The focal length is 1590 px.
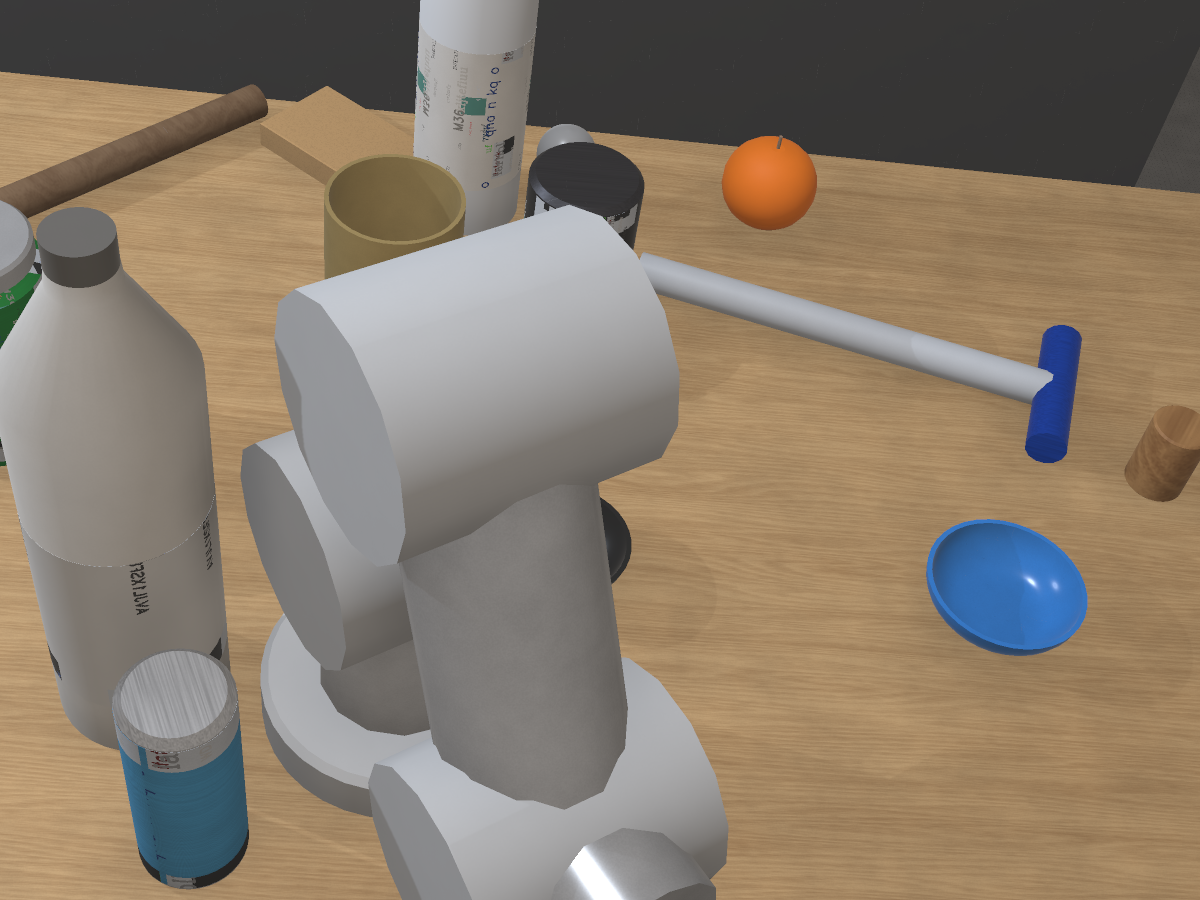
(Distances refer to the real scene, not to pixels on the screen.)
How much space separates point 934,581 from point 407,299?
0.48 m

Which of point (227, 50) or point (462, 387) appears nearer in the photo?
point (462, 387)

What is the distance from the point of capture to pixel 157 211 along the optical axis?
1.10 metres

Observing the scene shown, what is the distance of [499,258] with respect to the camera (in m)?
0.59

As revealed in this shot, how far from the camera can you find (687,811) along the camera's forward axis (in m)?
0.67

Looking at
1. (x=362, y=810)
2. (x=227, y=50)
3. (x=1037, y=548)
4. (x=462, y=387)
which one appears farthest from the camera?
(x=227, y=50)

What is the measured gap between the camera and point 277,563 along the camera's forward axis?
2.426 ft

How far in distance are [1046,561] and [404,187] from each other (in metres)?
0.47

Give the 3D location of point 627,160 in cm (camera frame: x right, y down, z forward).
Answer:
(1.8, -18.6, 102.3)

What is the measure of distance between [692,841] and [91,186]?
0.67m

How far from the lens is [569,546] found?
0.62m

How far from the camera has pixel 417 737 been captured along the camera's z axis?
2.644ft

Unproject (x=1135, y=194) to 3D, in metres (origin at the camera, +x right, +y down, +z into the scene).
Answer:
(0.421, -0.201, 1.254)

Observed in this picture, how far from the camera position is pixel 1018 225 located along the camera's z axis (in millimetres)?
1208

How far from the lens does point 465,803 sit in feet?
2.11

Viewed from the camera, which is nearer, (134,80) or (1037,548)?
(1037,548)

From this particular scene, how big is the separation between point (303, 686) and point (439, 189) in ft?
1.20

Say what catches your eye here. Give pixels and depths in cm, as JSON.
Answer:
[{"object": "cylinder", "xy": [1165, 454], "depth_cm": 100.1}, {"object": "bottle", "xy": [109, 470], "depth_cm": 66.1}]
